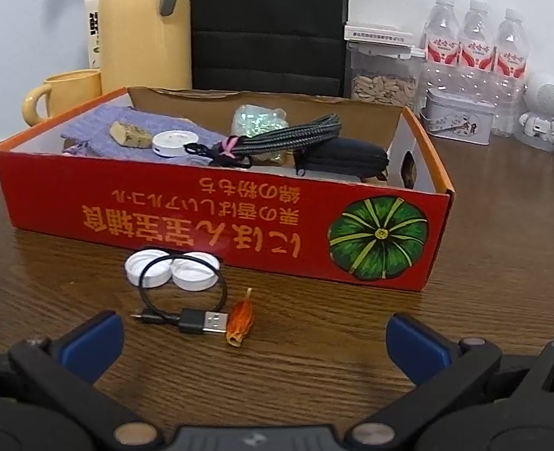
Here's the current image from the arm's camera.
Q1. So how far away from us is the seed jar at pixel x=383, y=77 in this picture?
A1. Roughly 56.3 cm.

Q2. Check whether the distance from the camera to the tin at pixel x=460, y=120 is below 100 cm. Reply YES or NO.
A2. YES.

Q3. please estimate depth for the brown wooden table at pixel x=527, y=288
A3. Roughly 25.7 cm.

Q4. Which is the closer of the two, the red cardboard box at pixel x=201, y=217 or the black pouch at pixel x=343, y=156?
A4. The red cardboard box.

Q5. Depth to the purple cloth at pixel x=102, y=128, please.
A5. Roughly 31.5 cm.

